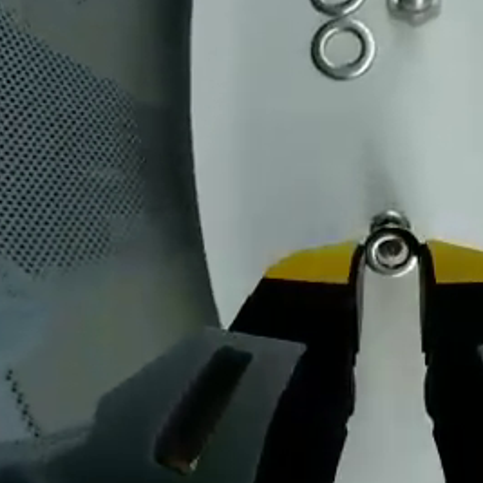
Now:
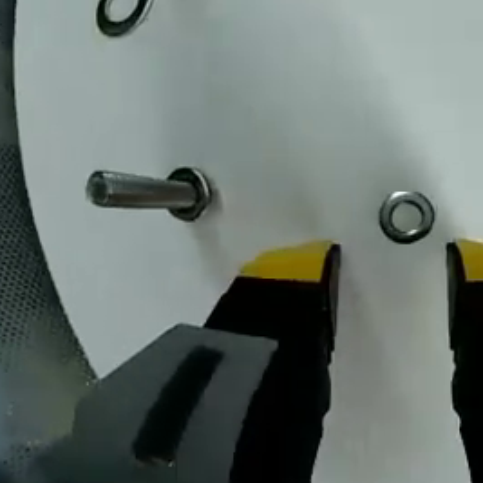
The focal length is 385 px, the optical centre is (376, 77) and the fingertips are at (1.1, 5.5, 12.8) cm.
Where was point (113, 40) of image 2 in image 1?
[326, 80]
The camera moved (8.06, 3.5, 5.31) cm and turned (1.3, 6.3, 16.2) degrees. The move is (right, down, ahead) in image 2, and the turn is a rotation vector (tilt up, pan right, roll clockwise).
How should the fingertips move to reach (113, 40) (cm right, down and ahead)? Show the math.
Match in image 1: (326, 80)
Lens distortion: too large to triangulate
Depth ≈ 15.5 cm
Right of the camera ≈ -12.9 cm
Down from the camera ≈ -1.8 cm
From the fingertips = (right, down, depth) − fingertips = (-12.9, -1.8, 15.5) − (1.1, 5.5, 12.8) = (-14.0, -7.3, 2.7) cm
Between the fingers? no
